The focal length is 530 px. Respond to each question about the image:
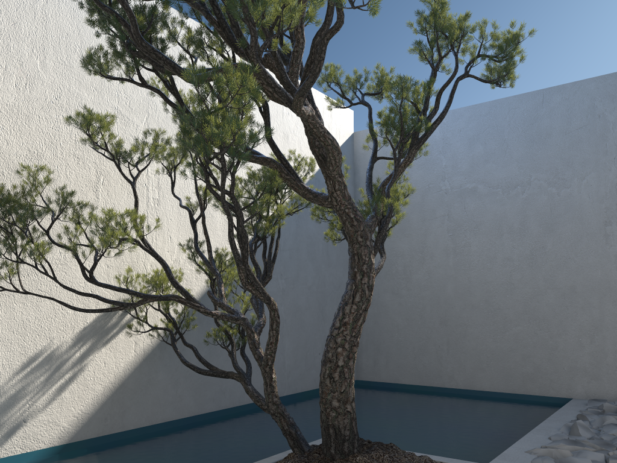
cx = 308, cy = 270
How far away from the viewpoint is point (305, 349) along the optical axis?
5.08 metres

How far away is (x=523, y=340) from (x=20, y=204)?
413 centimetres

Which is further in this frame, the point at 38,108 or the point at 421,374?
the point at 421,374

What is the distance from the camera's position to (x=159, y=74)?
245 cm

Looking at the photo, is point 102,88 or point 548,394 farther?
point 548,394

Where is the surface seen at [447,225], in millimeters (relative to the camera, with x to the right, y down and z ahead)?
(1380, -447, 5297)

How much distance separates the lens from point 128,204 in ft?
11.6

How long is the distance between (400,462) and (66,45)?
3.04 meters

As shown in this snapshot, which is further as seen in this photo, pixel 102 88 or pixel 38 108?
pixel 102 88

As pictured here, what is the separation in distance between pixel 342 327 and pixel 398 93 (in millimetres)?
1166

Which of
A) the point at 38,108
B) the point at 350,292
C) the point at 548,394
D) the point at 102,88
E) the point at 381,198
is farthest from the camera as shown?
the point at 548,394

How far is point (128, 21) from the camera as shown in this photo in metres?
2.29

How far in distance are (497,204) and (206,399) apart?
3.17 m

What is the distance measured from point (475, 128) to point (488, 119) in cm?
14

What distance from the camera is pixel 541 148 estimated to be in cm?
481

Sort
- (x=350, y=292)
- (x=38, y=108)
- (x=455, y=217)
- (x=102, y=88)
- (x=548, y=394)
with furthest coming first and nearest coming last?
(x=455, y=217), (x=548, y=394), (x=102, y=88), (x=38, y=108), (x=350, y=292)

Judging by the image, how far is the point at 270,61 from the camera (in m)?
2.42

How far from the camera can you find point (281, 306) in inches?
189

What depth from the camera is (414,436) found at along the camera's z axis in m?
3.45

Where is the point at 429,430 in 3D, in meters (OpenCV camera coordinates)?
(0.83, 1.09, 3.63)

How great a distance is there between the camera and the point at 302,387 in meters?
5.01

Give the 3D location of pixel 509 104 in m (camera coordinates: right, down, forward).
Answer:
(1.89, -1.55, 5.00)

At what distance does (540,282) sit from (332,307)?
1978mm
